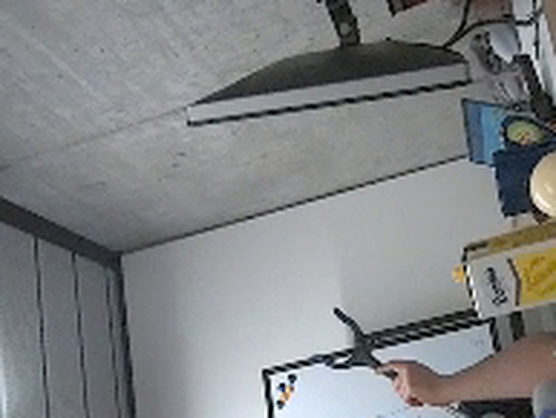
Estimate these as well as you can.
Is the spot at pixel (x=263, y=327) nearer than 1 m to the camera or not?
no

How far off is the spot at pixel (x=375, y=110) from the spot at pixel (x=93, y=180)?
My estimate is 95.5 cm.

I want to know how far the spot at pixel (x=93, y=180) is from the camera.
Depth: 226.3 cm.

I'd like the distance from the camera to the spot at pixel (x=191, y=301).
Its depth is about 266.4 cm.

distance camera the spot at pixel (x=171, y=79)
About 182.4 cm.

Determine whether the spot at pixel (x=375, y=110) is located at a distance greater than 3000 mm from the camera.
no

